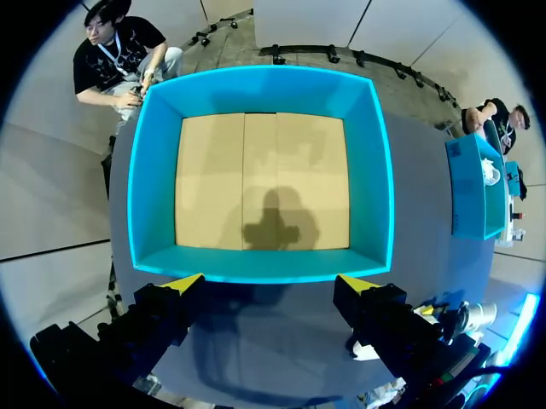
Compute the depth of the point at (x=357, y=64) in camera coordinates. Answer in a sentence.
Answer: The camera is 113.8 centimetres from the point at (x=357, y=64).
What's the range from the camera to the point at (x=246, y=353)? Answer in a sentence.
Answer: The camera is 34.2 centimetres from the point at (x=246, y=353).
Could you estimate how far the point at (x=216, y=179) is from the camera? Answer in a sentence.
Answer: The depth is 33.8 centimetres.
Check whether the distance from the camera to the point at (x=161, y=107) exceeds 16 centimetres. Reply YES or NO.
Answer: YES
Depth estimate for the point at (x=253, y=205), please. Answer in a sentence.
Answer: The depth is 33.9 centimetres.
